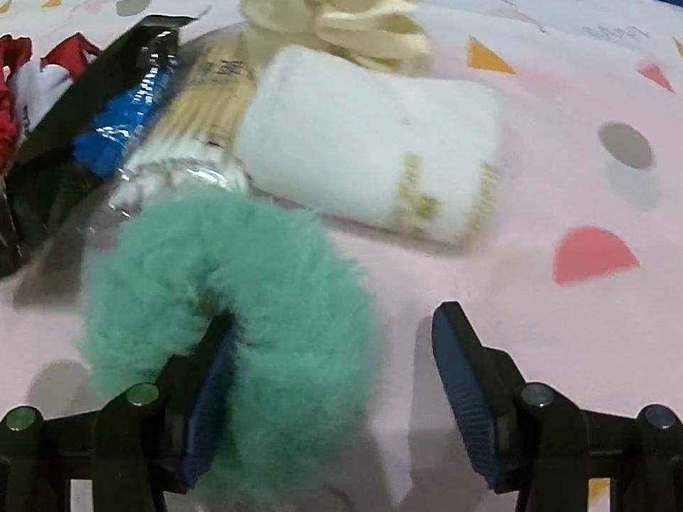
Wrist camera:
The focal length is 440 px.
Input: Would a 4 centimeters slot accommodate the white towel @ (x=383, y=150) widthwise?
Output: no
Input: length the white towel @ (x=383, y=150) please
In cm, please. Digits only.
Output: 8.1
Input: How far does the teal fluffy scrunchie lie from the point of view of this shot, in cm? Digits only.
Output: 10.7
